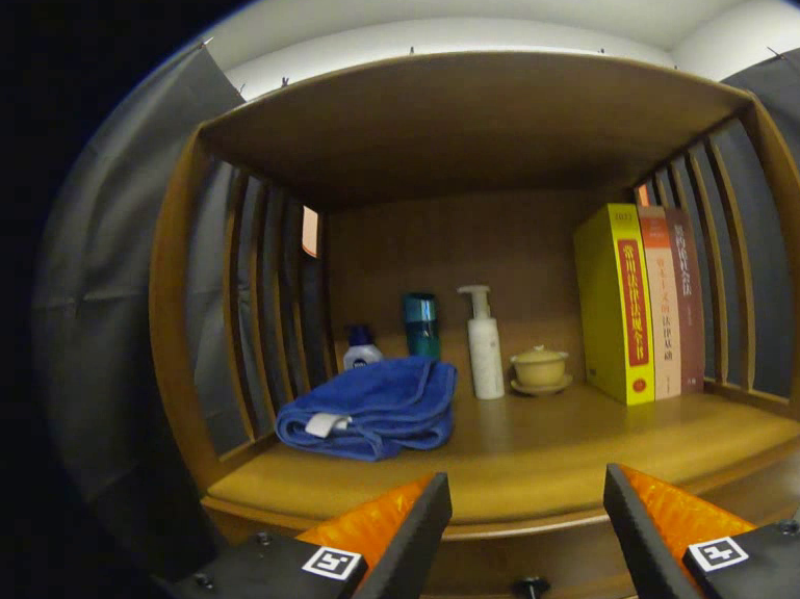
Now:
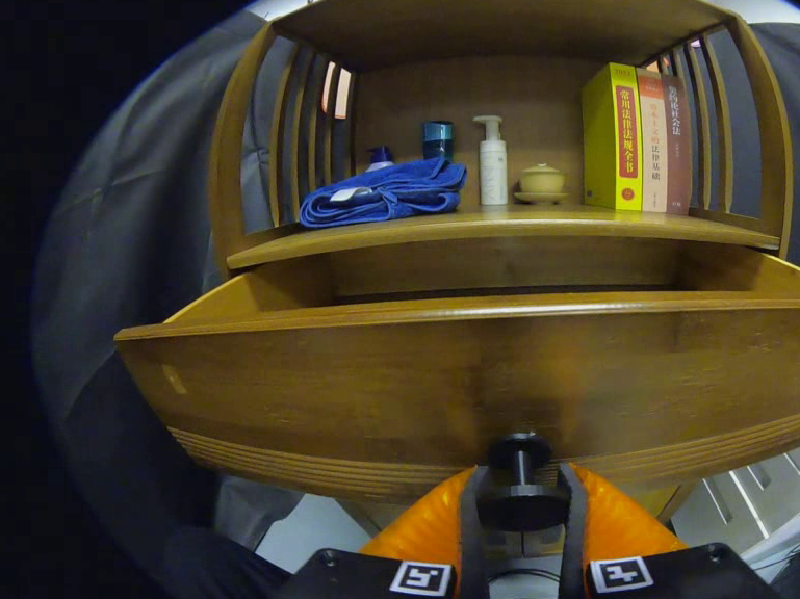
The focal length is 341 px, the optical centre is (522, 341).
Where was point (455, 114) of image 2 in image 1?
[436, 279]
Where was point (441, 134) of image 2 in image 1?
[423, 314]
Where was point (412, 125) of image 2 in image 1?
[390, 292]
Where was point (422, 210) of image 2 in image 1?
[413, 448]
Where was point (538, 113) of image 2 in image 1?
[527, 270]
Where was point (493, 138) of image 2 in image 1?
[482, 316]
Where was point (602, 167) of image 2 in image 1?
[606, 340]
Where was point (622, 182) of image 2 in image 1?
[633, 372]
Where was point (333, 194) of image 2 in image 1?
[308, 421]
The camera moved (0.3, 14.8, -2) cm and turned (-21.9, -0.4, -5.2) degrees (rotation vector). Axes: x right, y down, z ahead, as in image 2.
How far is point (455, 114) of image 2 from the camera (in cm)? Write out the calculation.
Same point in image 1: (436, 279)
Lens distortion: too large to triangulate
Depth ≈ 46.2 cm
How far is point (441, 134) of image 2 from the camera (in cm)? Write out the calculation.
Same point in image 1: (423, 314)
Lens distortion: too large to triangulate
Depth ≈ 44.2 cm
